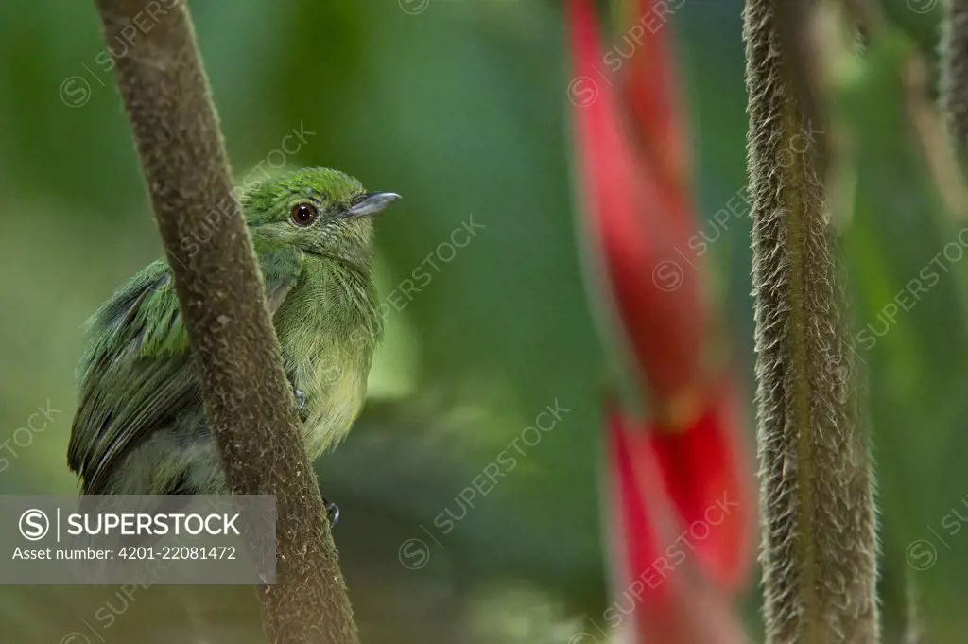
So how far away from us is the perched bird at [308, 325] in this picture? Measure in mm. It's 298 mm away.
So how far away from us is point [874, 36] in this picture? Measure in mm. It's 203 mm away.
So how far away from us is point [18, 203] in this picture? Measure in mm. It's 367 mm away.
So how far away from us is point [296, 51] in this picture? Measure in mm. It's 351 mm away.
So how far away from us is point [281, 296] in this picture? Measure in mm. It's 294 mm away.
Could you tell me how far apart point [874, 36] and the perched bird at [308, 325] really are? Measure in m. Somewhere around 0.132 m.
